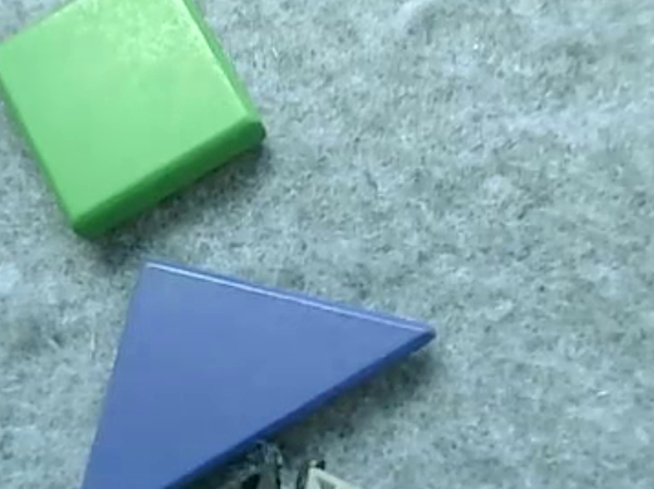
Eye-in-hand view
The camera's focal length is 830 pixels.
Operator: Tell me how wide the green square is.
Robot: 3.5cm
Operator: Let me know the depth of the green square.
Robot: 13.4cm
